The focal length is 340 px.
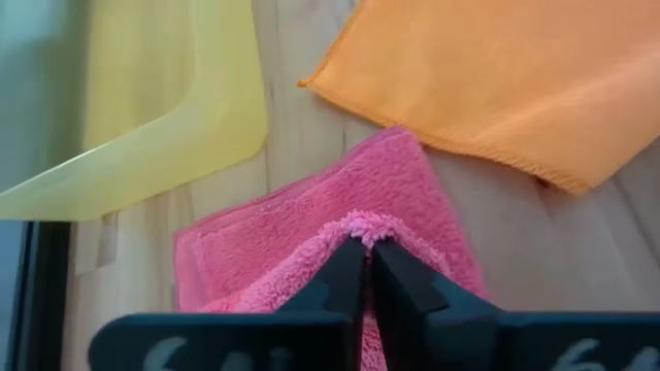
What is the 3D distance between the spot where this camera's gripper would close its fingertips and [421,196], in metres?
0.045

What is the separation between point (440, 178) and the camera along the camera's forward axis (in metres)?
0.154

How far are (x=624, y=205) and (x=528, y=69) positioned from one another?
0.065 metres

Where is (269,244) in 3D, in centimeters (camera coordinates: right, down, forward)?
(-3.2, 2.8, 16.8)

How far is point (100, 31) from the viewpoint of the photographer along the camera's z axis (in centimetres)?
30.4

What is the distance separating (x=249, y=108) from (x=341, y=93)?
0.198ft

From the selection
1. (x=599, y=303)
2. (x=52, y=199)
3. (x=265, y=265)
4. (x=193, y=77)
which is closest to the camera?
(x=599, y=303)

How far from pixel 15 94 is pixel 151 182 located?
0.455 ft

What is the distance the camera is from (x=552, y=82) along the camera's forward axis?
0.135 meters

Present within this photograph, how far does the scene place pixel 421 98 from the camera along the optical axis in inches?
6.41

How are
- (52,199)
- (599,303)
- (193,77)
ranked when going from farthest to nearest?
(193,77)
(52,199)
(599,303)

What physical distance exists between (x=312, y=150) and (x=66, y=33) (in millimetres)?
270

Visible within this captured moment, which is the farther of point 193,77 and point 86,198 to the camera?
point 193,77

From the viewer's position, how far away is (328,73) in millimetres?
188

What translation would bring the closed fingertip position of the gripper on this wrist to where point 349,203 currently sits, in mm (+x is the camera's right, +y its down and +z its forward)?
(-3, -12, 44)

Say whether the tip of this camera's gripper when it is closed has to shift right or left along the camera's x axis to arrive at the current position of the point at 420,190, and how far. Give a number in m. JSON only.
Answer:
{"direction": "right", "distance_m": 0.027}

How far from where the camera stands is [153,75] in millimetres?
257

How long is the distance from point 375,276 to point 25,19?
1.135 ft

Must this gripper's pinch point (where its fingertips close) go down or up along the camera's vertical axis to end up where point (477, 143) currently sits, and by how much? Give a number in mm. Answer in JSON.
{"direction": "up", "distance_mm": 38}

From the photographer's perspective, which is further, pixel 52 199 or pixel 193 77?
pixel 193 77

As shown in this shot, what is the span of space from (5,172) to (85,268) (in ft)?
0.260

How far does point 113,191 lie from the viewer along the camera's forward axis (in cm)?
20.2

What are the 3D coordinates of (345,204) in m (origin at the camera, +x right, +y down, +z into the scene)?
(0.006, 0.007, 0.155)

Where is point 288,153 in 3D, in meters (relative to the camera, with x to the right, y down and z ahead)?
(-0.026, -0.021, 0.191)

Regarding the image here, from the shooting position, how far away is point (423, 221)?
138 millimetres

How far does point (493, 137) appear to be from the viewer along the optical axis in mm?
139

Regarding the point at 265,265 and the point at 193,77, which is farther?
the point at 193,77
